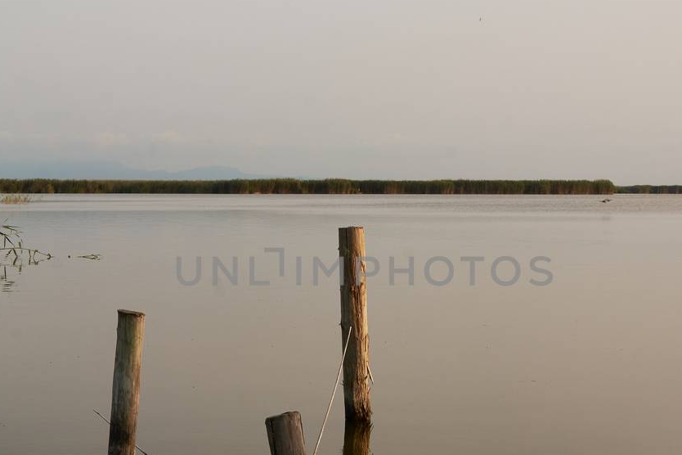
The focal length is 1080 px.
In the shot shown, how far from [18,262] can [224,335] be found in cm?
1501

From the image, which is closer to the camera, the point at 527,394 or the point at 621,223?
the point at 527,394

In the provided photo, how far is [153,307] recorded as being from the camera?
68.9 ft

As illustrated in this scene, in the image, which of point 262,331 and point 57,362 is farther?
point 262,331

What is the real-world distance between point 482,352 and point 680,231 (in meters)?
35.4

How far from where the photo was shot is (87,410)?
39.4 feet

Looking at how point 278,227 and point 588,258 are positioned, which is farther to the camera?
point 278,227

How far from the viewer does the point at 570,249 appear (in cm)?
3667

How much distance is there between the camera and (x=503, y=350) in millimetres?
16350

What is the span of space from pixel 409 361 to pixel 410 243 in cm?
2414

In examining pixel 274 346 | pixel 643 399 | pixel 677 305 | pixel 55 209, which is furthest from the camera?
pixel 55 209

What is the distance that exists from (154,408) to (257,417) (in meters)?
1.26

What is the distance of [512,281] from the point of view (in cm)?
2577

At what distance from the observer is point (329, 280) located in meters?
26.0

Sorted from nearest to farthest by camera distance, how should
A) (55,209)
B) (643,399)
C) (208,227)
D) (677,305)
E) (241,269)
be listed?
(643,399) → (677,305) → (241,269) → (208,227) → (55,209)

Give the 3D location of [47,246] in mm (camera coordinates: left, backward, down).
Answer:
(9936, -36666, 662)

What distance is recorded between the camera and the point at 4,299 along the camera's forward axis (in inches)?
882

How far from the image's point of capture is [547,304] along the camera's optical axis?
2183cm

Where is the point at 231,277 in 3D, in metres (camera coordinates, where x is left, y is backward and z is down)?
(2.71, -26.65, 1.23)

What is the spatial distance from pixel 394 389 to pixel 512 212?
59.6m

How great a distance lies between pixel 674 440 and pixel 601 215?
58.3 meters

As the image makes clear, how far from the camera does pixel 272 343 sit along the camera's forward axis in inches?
658

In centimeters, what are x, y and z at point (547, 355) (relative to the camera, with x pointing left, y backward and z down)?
(-309, -1601, 192)
